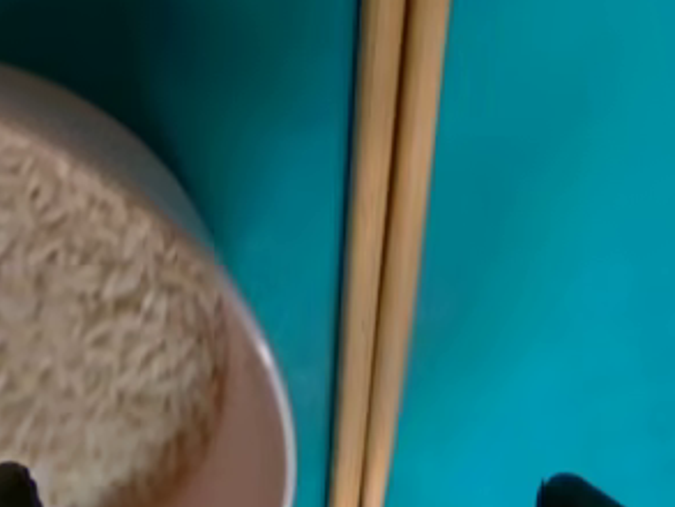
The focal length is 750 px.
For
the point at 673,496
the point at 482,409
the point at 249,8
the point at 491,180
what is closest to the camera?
the point at 249,8

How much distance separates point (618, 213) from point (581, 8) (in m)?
0.042

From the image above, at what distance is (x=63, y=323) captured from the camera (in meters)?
0.129

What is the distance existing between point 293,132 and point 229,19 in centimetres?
2.3

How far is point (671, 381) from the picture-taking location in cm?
17.4

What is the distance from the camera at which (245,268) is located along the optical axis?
14.6cm

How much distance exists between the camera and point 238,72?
0.128 m

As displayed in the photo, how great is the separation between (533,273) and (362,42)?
6.1 cm

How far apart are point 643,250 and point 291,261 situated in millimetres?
72

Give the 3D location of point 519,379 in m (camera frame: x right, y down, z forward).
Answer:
(0.040, 0.028, 0.169)

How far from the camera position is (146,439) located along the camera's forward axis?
0.139 m

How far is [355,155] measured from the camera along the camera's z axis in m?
0.135

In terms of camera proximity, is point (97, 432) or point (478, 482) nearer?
point (97, 432)

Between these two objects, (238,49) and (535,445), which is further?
(535,445)

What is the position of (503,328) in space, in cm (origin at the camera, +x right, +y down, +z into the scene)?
(3.5, 1.6, 16.1)

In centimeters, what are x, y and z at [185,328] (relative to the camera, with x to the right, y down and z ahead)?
(-2.7, 1.3, 13.2)

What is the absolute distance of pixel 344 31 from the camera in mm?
127

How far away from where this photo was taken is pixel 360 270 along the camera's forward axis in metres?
0.145

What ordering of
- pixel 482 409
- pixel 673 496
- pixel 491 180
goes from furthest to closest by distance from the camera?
1. pixel 673 496
2. pixel 482 409
3. pixel 491 180

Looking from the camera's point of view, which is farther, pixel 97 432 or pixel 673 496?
pixel 673 496

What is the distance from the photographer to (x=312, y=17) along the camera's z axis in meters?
0.125

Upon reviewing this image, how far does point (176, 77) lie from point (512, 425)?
4.27 inches

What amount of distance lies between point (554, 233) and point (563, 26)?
41 millimetres
